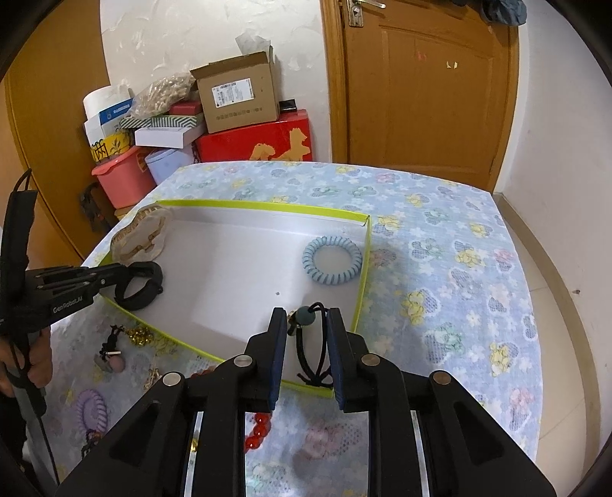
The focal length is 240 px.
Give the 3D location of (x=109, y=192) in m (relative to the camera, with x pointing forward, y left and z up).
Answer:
(0.653, 0.754, 0.248)

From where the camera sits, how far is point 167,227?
259 millimetres

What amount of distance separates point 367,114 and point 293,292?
2.727 feet

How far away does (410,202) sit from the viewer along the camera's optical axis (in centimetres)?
26.5

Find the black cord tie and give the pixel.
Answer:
[311, 346]

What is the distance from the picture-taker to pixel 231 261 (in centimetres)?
22.2

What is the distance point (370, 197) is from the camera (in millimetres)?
278

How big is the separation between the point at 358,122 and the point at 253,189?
679mm

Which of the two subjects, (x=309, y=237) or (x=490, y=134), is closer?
(x=309, y=237)

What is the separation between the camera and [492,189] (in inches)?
36.97

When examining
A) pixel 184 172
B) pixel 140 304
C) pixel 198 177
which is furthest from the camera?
pixel 184 172

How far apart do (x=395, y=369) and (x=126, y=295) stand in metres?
0.261

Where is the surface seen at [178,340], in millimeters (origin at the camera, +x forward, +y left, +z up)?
(152, 95, -64)

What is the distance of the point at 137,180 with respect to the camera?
67.5 centimetres

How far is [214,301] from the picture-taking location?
19.1 centimetres

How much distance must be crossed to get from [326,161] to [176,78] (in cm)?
68.1

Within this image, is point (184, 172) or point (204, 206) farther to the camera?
point (184, 172)

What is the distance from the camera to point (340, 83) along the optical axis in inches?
26.81
